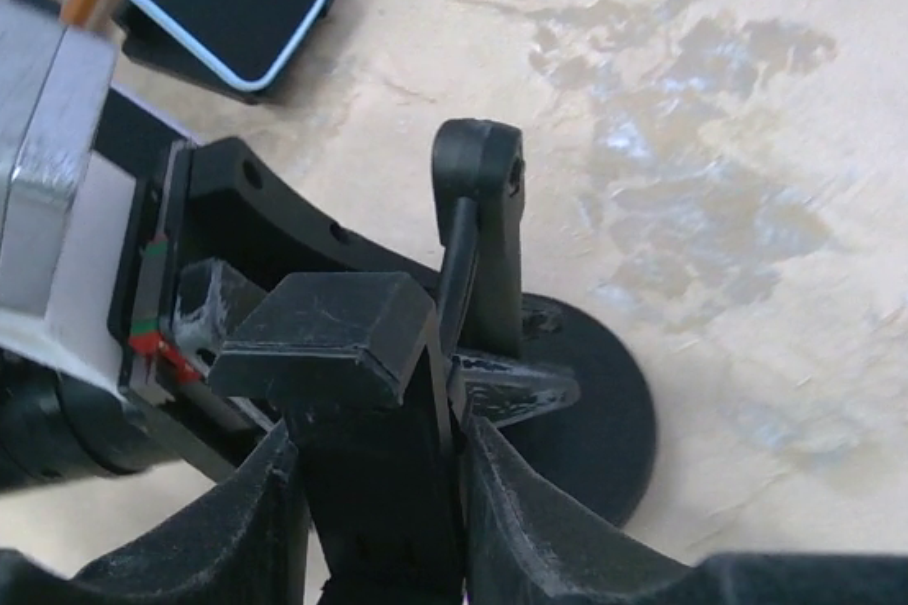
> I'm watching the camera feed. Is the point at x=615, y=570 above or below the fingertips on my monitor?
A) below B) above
A
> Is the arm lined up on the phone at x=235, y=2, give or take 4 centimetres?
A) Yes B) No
B
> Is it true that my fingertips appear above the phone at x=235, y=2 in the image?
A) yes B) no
B
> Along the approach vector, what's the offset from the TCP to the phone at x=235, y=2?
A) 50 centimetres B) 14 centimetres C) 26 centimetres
C
